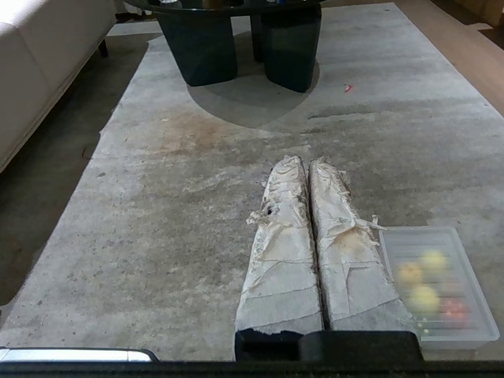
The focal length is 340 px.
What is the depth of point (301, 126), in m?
1.273
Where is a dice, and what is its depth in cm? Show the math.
Position in the image: (453, 310)
Edges: (439, 311), (468, 313)
Size in the image = √((468 − 439)² + (313 − 311)²) = 29 px
True size ≈ 5.9 cm
Depth = focal length × true size ÷ size in the image = 340 × 5.9 ÷ 29 = 69.2 cm
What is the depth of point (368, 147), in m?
1.166
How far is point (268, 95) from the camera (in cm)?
144.3
